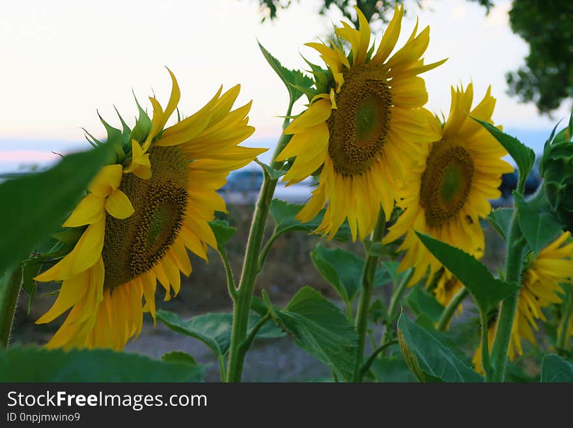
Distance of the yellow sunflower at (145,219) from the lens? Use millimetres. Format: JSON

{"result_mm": 770}

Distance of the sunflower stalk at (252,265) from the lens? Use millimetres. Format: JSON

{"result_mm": 838}

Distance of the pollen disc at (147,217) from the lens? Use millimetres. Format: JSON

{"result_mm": 770}

